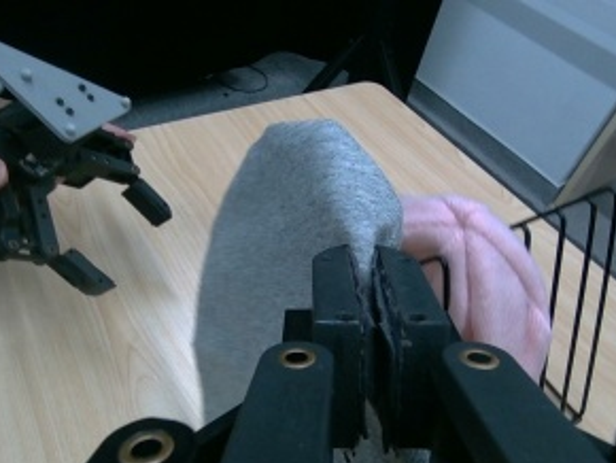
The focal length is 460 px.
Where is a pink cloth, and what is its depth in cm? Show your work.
Location: (455, 232)
Opposite edges: (428, 196), (543, 364)
Size in the image = √((543 − 428)² + (364 − 196)²) = 204 px
True size ≈ 10.9 cm
Distance from the camera = focal length × true size / size in the image = 460 × 10.9 / 204 = 24.6 cm
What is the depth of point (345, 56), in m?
1.509
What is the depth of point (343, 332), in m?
0.076
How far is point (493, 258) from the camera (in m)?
0.228
